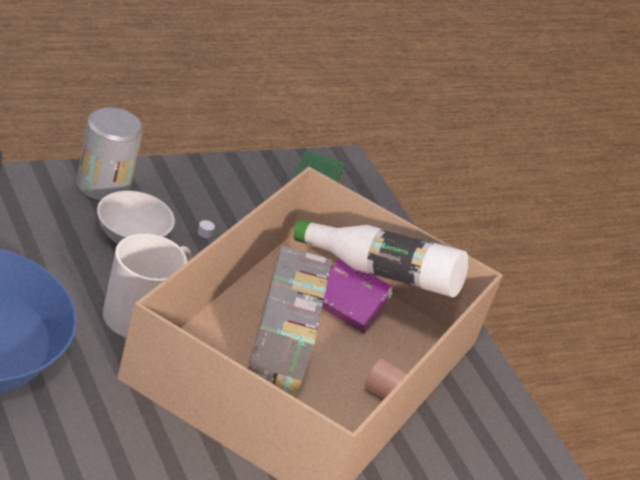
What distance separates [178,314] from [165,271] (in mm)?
64

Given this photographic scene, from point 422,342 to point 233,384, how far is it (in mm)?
368

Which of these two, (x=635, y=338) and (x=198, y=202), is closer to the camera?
(x=198, y=202)

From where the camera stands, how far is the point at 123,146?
82.26 inches

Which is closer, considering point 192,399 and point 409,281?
point 192,399

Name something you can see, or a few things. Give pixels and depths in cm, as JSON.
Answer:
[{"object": "can", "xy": [109, 153], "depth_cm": 209.2}, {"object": "mug", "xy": [133, 286], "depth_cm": 189.9}]

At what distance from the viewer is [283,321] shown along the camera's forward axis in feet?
6.199

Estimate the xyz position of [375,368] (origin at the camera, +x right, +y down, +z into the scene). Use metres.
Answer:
(0.068, 0.159, 1.953)

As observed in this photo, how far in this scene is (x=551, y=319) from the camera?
3.765 metres

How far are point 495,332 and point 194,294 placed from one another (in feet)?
5.926

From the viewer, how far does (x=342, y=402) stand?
1948 millimetres

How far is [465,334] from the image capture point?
2014mm

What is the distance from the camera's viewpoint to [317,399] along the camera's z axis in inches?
76.41

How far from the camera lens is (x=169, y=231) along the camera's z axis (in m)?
2.072

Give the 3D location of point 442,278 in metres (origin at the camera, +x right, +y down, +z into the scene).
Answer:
(0.153, 0.048, 1.982)

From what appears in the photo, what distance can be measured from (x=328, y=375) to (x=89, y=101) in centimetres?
216.5

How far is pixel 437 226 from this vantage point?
3.948 m

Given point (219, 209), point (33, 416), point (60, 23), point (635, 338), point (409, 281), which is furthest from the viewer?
point (60, 23)
